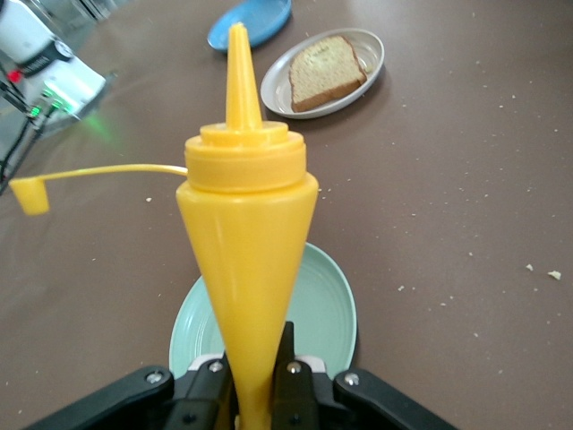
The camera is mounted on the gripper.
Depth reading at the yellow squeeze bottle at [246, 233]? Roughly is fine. 10 cm.
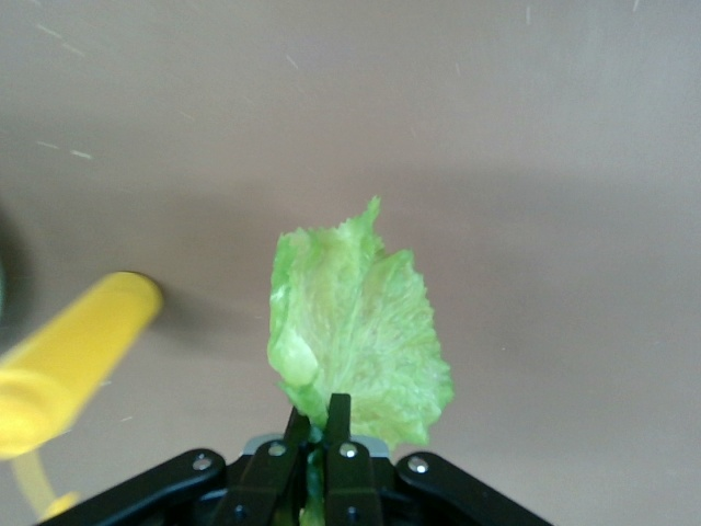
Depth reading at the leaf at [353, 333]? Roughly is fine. 16 cm.
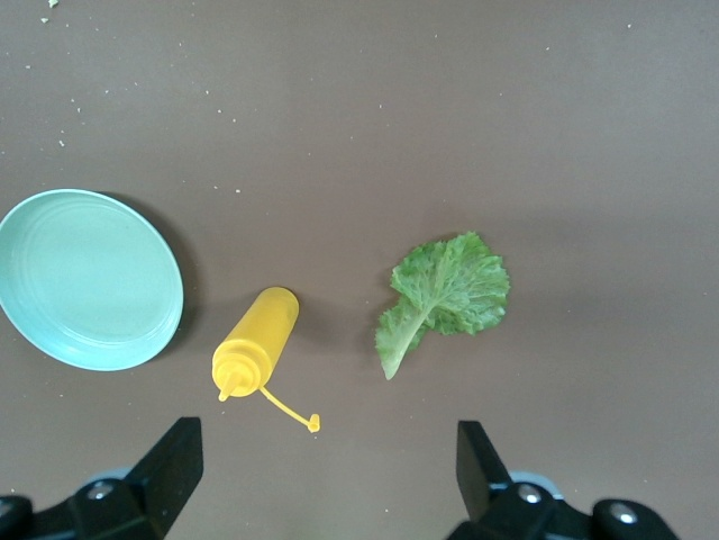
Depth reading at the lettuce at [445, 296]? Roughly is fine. 45 cm.
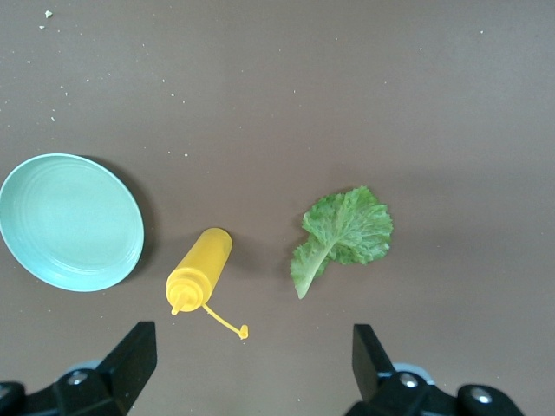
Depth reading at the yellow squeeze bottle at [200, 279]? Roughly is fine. 34 cm.
